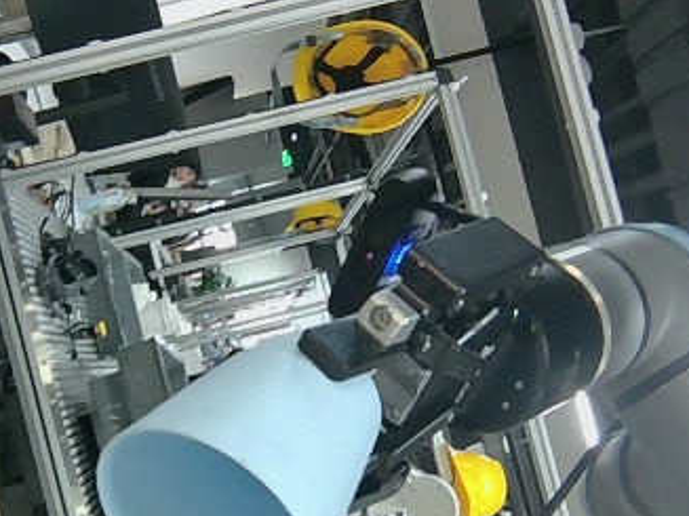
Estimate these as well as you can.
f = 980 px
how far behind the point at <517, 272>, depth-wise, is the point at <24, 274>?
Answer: 142.3 cm
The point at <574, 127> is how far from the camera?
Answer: 136.9 cm
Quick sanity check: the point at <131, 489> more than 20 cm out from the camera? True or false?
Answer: True
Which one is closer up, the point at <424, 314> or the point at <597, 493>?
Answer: The point at <424, 314>
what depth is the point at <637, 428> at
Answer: 54.2 cm
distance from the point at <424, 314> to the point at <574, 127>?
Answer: 98.1 cm
